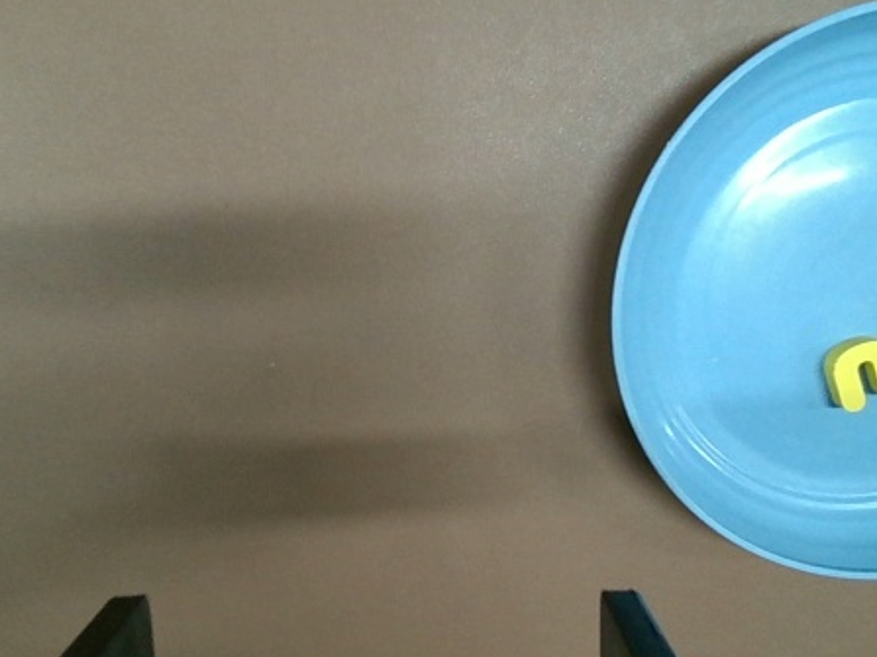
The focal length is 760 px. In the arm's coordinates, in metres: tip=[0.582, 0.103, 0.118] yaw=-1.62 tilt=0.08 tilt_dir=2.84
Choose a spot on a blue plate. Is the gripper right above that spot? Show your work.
Blue plate: at (852, 191)
Where the gripper would land: (402, 424)
Offset right in the picture ≈ 0.158 m
Offset up in the picture ≈ 0.086 m
Picture right, in the arm's axes = (cos(yaw), sin(yaw)) = (cos(-1.62), sin(-1.62)) = (-0.049, -0.999)
Picture up, in the arm's axes = (-sin(yaw), cos(yaw)) = (0.999, -0.049)
Move = offset right × picture right + offset up × picture up = 0.158 × (-0.049, -0.999) + 0.086 × (0.999, -0.049) = (0.078, -0.162) m
Target = tip + move = (0.582, 0.103) + (0.078, -0.162) = (0.660, -0.059) m
Length of the move = √(0.078² + (-0.162)²) = 0.180 m
Lined up (within 0.02 m)? 0.180 ≥ 0.02, so no
